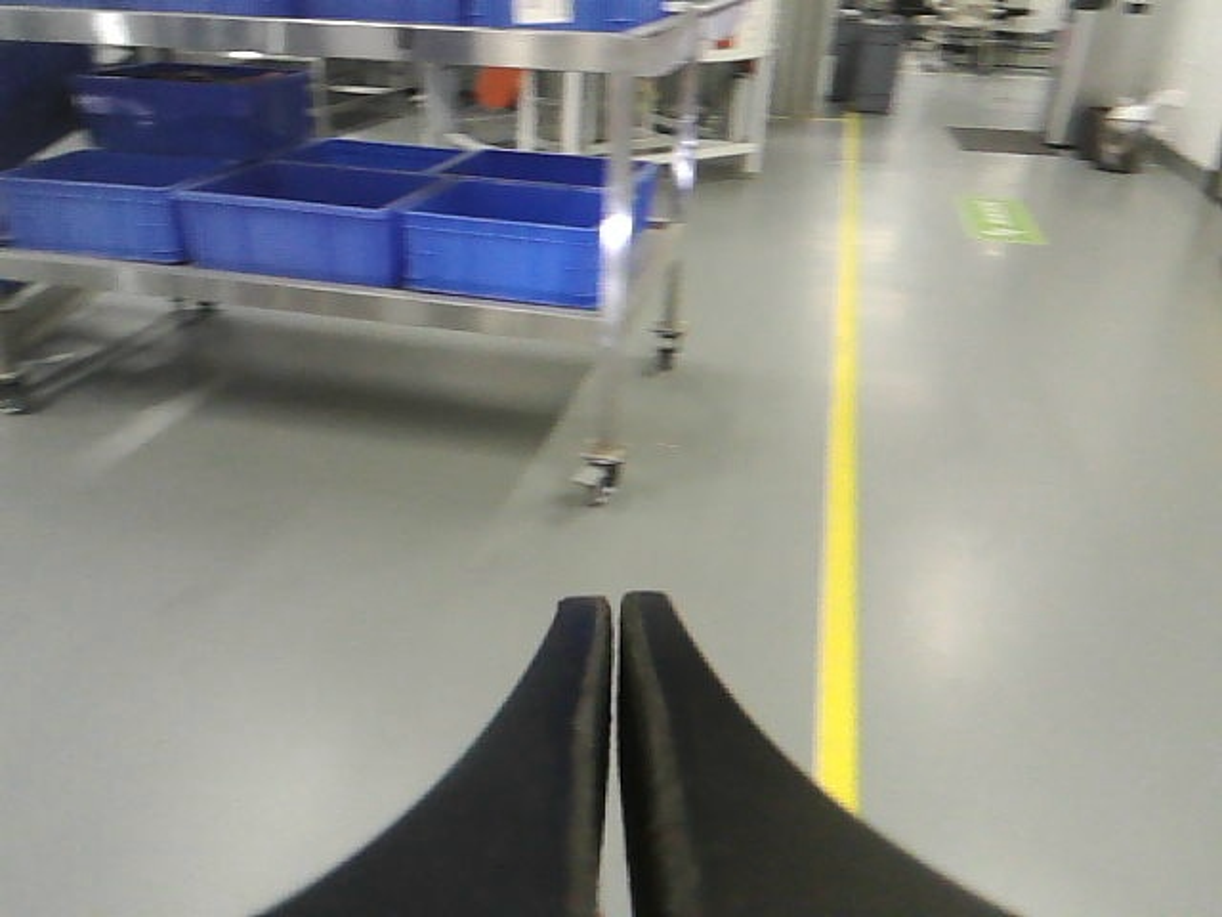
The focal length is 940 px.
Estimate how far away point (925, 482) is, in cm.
205.3
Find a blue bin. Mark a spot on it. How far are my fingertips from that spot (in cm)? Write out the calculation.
Where the fingertips would meet: pixel (611, 664), depth ≈ 12.0 cm
Blue bin: pixel (273, 218), depth ≈ 192.4 cm
Ahead = object depth - fingertip depth = 192.4 - 12.0 = 180.4 cm
Right of the fingertips ≈ -68.2 cm
Down from the fingertips ≈ -45.5 cm
Straight-line distance = √(ahead² + right² + down²) = √(180.4² + (-68.2)² + (-45.5)²) = 198.2 cm
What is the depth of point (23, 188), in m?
2.003
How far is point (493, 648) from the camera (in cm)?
152.7
